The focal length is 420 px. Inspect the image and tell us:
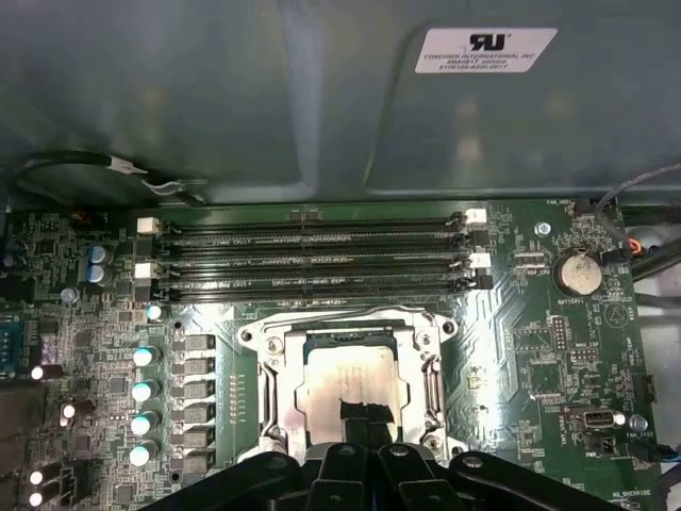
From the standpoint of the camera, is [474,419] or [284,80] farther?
[474,419]

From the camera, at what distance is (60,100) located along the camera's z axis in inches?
4.82

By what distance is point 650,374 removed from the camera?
0.217 m

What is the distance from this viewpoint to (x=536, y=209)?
0.215 meters

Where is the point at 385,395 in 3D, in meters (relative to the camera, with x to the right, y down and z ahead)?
(0.021, 0.060, 0.189)

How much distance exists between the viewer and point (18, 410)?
0.570ft

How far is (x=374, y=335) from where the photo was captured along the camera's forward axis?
19.6 centimetres

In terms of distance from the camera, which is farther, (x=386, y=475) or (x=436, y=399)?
(x=436, y=399)

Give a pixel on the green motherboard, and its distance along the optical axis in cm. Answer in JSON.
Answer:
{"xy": [553, 341], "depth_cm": 20.4}

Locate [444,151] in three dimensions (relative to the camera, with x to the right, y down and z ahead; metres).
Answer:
(0.040, -0.042, 0.161)

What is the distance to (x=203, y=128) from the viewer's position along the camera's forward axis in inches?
5.60

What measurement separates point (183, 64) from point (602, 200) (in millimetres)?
188

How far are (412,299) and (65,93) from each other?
156 mm

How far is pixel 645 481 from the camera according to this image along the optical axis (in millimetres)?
196

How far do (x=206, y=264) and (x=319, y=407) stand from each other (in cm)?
8.5

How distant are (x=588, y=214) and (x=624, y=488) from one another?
132 millimetres

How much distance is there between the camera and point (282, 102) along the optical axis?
0.415ft
